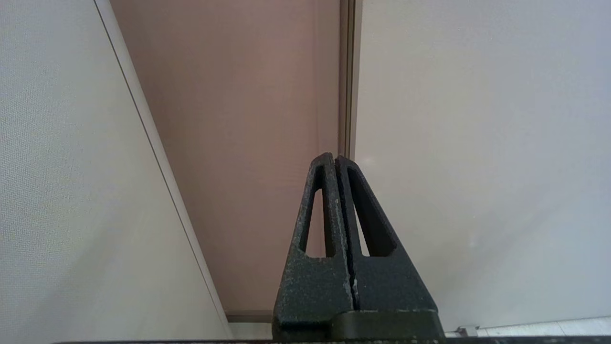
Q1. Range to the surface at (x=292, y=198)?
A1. 0.636 m

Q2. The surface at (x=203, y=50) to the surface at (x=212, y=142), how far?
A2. 0.161 m

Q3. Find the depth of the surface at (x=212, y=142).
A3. 0.569 m

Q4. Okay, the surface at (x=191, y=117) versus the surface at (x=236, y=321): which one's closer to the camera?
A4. The surface at (x=191, y=117)

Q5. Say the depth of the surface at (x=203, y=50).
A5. 0.476 m

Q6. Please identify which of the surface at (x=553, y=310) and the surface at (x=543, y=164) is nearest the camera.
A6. The surface at (x=543, y=164)

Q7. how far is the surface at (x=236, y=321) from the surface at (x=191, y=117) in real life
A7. 0.617 m

